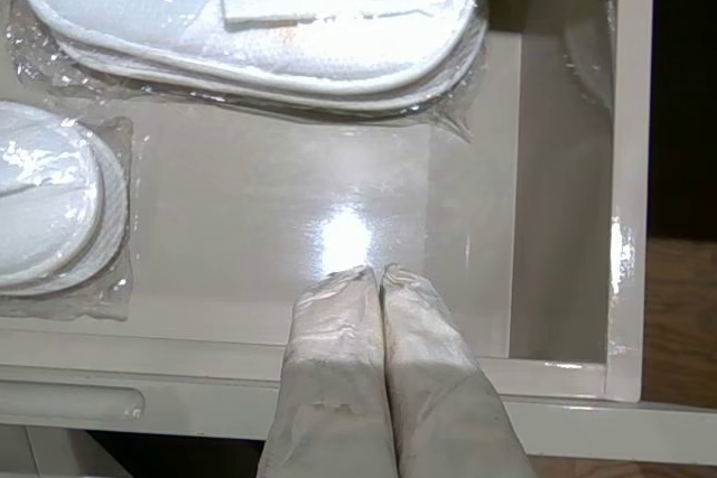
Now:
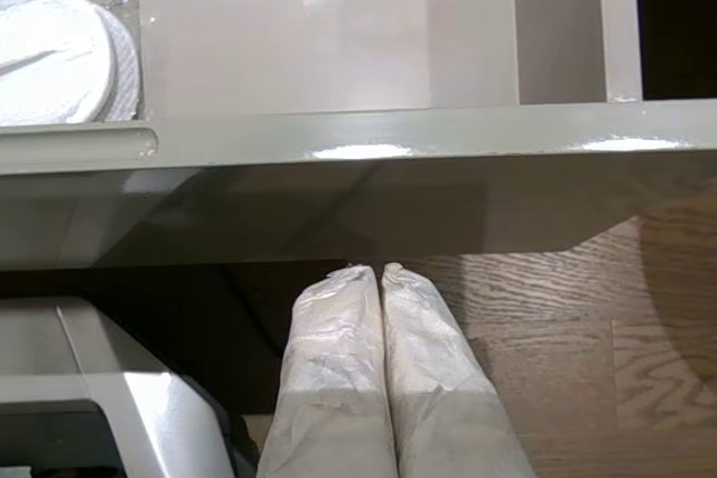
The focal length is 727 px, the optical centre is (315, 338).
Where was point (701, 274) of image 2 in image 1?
[667, 391]
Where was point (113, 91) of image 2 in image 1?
[98, 226]
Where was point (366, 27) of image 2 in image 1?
[365, 181]
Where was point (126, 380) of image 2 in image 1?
out of view
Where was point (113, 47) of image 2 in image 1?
[102, 181]
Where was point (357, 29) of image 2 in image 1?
[356, 182]
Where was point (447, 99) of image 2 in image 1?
[440, 263]
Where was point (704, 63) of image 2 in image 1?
[688, 182]
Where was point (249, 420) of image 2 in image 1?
out of view
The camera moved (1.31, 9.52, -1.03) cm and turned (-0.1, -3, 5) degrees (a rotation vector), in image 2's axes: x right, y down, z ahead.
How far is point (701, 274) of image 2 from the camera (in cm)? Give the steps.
Same point in image 1: (667, 391)
Lens distortion: small
With the camera's turn undone = (667, 391) rotated by (0.1, 3, -5) degrees = (719, 358)
Parallax in y = 358 − 274 = 84 px
Pixels from centre = 358 − 338 = 20 px
Depth = (focal length × move down − pixels from centre × move ahead) / parallax = (727 × 9.52 − 20 × (-1.03)) / 84 = (6921.04 − (-20.6)) / 84 = 6941.64 / 84 = 82.6 cm
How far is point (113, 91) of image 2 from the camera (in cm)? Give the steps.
Same point in image 1: (98, 226)
Lens distortion: small
With the camera's turn undone = (98, 226) rotated by (0.1, 3, -5) degrees = (130, 244)
Parallax in y = 244 − 91 = 153 px
Pixels from centre = 244 − 338 = -94 px
Depth = (focal length × move down − pixels from centre × move ahead) / parallax = (727 × 9.52 − (-94) × (-1.03)) / 153 = (6921.04 − 96.82) / 153 = 6824.22 / 153 = 44.6 cm
